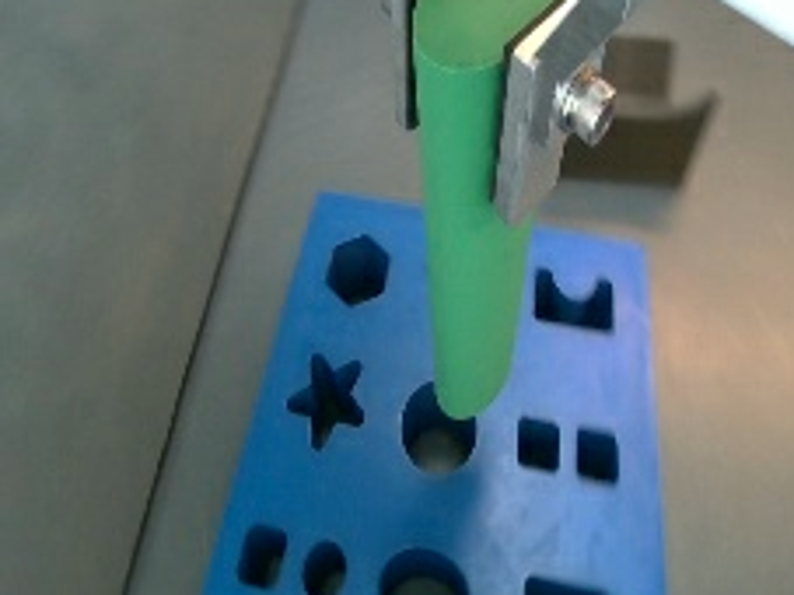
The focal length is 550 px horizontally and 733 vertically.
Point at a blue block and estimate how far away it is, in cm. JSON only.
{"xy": [540, 558], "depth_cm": 27.8}
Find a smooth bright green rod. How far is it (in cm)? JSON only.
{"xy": [463, 19], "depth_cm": 12.7}
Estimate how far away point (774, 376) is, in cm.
37.8
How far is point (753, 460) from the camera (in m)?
0.351
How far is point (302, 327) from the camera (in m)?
0.338
